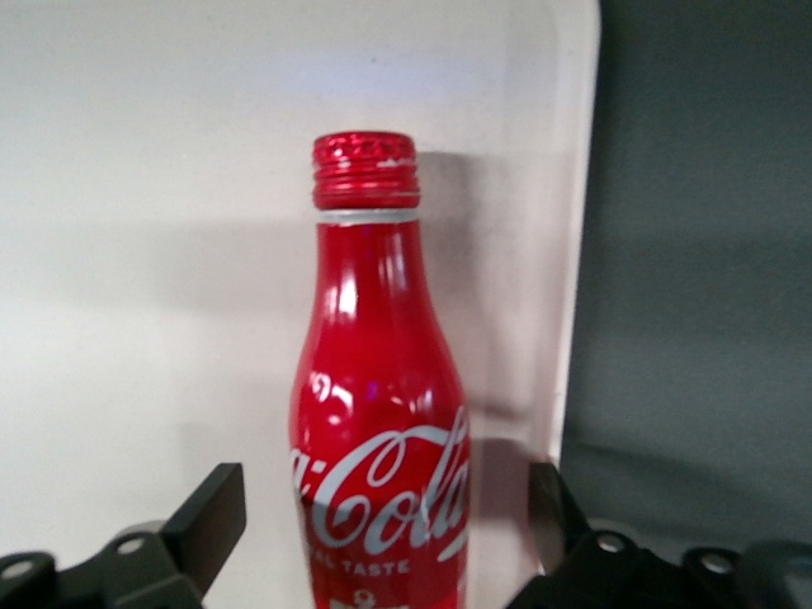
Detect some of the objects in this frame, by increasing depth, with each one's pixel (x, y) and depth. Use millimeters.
red coca-cola bottle: [378, 420], 129 mm
white plastic tray: [157, 241], 194 mm

